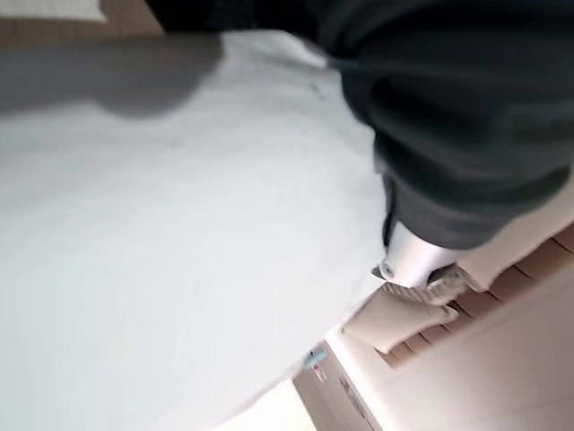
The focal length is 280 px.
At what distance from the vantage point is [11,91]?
0.403ft

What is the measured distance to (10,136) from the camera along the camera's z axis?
12.3 centimetres
